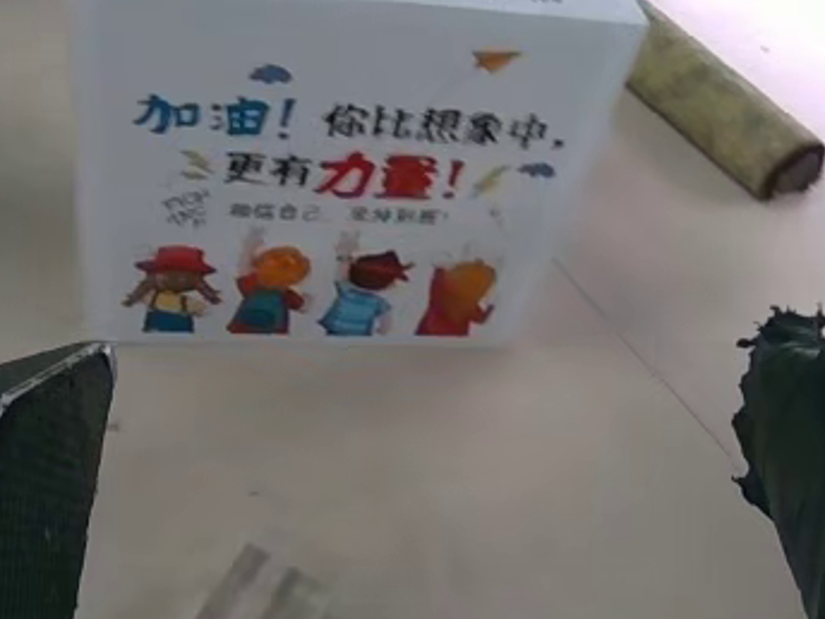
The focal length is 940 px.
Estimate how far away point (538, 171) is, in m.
0.322
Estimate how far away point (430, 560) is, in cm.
31.1
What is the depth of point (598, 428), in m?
0.360
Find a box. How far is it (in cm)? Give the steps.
Position in the image: (348, 113)
Edge pixels: (73, 91), (619, 91)
Apparent size = 619 - 73 = 546 px
True size ~ 17.5 cm
Distance from the camera = focal length * true size / apparent size = 940 * 17.5 / 546 = 30.1 cm
